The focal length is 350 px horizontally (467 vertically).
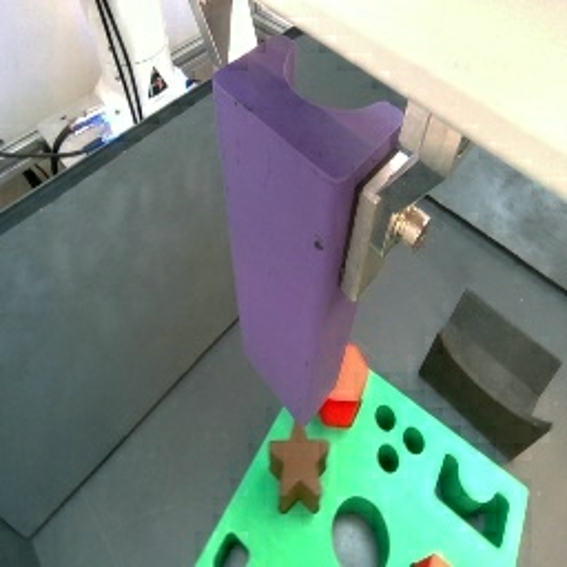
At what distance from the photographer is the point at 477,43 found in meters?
0.065

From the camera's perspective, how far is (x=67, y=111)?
0.701 m

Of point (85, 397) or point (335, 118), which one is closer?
point (335, 118)

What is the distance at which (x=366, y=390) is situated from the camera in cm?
37.6

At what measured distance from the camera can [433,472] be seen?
0.335 m

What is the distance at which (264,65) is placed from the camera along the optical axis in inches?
5.39

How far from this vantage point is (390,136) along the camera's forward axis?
0.385ft

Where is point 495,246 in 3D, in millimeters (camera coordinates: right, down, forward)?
(337, -45, 532)

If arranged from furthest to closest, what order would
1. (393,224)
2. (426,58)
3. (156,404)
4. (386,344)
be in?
(386,344), (156,404), (393,224), (426,58)

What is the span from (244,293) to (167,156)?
276mm

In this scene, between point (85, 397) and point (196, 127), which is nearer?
point (85, 397)

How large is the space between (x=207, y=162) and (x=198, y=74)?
0.585 meters

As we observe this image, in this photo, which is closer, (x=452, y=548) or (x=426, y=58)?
(x=426, y=58)

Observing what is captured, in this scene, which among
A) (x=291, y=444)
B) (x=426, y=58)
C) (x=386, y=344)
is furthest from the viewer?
(x=386, y=344)

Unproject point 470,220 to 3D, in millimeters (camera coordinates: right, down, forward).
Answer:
(305, -78, 543)

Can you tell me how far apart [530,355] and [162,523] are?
450 mm

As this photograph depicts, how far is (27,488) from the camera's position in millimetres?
353

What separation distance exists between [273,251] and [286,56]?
0.202 ft

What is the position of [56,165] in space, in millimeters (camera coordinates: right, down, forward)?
(-397, -163, 618)

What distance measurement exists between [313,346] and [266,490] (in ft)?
0.664

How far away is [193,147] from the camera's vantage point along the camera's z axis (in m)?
0.438

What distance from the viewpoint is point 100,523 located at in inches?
14.35

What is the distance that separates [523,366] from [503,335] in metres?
0.034
